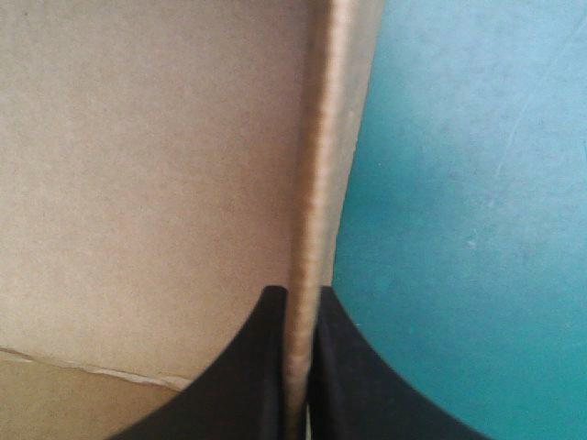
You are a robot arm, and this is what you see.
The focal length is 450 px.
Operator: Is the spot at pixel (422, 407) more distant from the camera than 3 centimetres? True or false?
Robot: True.
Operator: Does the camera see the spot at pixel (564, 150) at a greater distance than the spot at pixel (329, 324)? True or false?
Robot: True.
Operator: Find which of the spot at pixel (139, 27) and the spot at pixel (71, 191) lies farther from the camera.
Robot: The spot at pixel (71, 191).
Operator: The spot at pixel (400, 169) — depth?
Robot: 16.2 centimetres.
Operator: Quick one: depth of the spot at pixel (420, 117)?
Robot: 15.5 centimetres.
